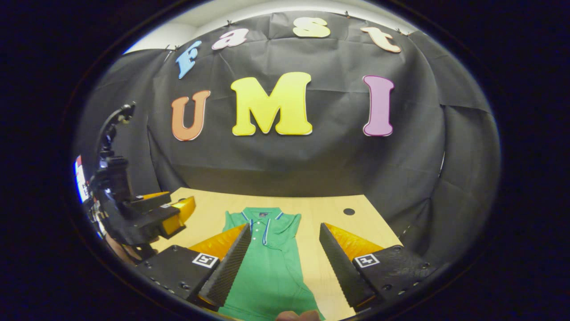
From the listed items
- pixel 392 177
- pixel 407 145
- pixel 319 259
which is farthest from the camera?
pixel 392 177

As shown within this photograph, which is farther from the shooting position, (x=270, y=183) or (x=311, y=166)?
(x=270, y=183)

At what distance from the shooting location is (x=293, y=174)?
63.0cm

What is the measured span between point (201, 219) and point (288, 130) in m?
0.562

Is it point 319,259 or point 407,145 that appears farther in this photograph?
point 407,145

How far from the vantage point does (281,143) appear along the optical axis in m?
0.583

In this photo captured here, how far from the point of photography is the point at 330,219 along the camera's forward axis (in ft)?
1.703

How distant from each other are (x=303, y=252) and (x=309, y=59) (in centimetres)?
86.1

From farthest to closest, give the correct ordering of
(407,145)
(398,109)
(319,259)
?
(407,145)
(398,109)
(319,259)

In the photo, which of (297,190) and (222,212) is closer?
(222,212)

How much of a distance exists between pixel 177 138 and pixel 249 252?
75.2 cm

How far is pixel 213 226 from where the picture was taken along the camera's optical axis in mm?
452

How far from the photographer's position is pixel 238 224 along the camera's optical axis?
47.5 cm

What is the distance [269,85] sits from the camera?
0.521 m

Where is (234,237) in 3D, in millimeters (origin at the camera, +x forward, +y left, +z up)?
(111, 49, -78)

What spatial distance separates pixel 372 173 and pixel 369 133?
0.232 meters

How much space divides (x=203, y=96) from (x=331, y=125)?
2.113 ft

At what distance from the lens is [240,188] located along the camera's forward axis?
0.697m

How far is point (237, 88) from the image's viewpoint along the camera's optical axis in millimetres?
536

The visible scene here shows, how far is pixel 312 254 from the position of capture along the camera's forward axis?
1.163 ft

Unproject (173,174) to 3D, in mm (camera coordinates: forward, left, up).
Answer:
(706, 729, -70)

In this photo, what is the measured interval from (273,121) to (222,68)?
1.481ft

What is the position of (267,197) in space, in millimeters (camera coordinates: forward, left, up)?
(697, 91, -190)
